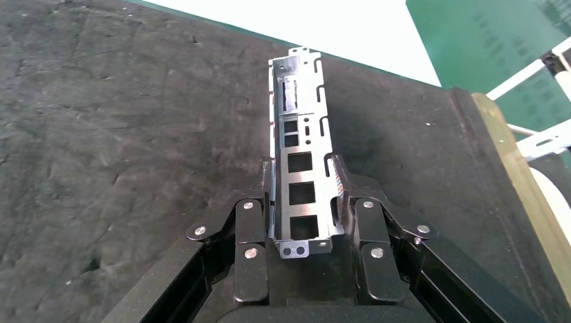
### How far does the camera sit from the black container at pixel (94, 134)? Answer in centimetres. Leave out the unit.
15.0

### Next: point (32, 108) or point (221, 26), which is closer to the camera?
point (32, 108)

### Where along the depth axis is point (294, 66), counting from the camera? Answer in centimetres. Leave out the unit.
20.5

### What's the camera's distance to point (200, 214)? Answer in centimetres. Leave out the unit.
15.3

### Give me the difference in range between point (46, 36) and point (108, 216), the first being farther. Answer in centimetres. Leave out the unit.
2.6

